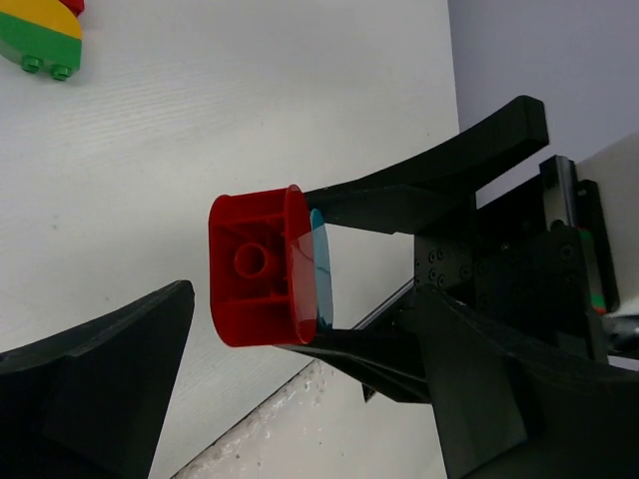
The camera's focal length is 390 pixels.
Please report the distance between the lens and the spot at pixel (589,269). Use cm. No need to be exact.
Around 12 centimeters
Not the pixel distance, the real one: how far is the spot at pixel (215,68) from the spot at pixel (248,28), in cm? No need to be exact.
Around 5 centimeters
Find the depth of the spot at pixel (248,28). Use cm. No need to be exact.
Around 36 centimeters
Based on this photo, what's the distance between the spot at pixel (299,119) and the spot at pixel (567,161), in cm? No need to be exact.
Around 31 centimeters
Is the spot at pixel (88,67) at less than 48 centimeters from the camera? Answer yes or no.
Yes
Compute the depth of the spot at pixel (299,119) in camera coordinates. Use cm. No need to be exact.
Around 42 centimeters
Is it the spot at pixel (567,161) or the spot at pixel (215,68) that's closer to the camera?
The spot at pixel (567,161)
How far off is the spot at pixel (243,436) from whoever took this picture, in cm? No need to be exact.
Around 43 centimeters
